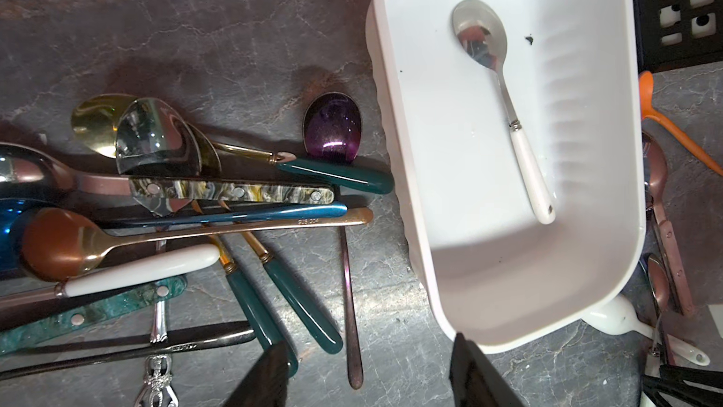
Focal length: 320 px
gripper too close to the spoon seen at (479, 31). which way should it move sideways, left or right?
left
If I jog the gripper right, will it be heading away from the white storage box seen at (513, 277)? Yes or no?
No
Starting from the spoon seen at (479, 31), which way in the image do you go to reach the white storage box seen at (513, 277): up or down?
down
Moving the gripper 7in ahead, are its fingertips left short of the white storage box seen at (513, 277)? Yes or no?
No
